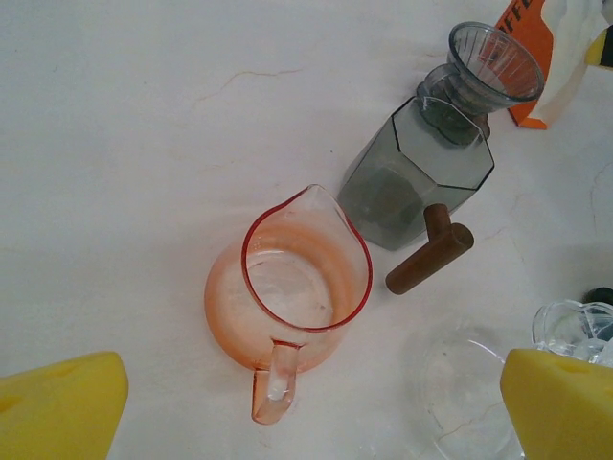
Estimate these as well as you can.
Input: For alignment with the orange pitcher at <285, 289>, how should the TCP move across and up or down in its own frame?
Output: To center the orange pitcher at <285, 289> on the tool axis, the gripper moves 1.9 cm to the left and 9.2 cm down.
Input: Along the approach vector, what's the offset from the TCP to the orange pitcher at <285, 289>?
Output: In the gripper's forward direction, the gap from the tips to the orange pitcher at <285, 289> measures 16.8 cm.
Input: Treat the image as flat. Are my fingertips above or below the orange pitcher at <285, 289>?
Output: The fingertips appear below the orange pitcher at <285, 289> in the image.
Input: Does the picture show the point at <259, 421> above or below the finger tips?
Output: In the picture, the point at <259, 421> is below the finger tips.
